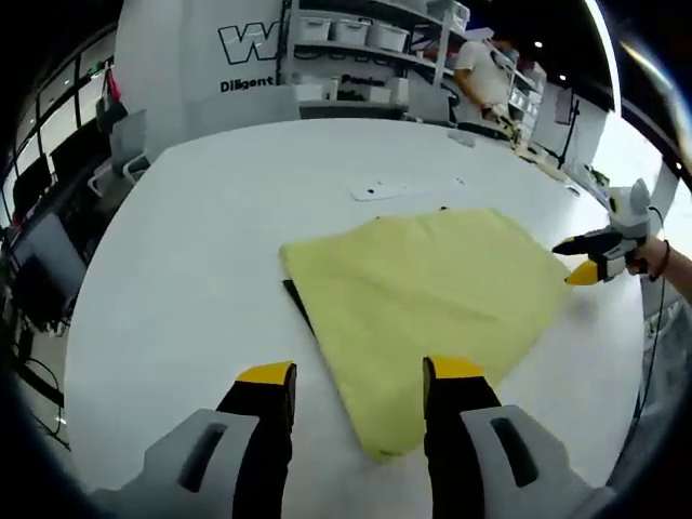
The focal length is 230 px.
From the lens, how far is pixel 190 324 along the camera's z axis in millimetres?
163

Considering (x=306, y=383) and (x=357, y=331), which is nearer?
(x=306, y=383)

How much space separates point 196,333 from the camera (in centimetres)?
15.9

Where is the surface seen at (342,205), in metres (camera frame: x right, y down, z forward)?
(-0.013, -0.073, 0.310)

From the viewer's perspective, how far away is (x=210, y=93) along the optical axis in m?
1.43

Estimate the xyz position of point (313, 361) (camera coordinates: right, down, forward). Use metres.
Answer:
(-0.029, 0.077, 0.159)

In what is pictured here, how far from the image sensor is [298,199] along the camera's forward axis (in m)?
0.31

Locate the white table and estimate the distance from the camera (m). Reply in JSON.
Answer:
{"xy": [205, 249], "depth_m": 0.230}

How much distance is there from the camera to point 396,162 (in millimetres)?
456

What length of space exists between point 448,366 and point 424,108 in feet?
7.50

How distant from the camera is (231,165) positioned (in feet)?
1.31

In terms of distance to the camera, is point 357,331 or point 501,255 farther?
point 501,255

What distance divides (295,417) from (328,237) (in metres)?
0.19

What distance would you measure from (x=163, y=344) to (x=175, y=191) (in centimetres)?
31.6

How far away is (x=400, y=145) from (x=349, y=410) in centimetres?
61.6

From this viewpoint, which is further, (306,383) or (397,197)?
(397,197)

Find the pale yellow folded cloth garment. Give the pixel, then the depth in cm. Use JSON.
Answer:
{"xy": [416, 308], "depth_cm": 19.5}

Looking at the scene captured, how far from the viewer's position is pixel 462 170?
49.3 cm

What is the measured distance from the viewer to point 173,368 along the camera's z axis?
0.13 metres
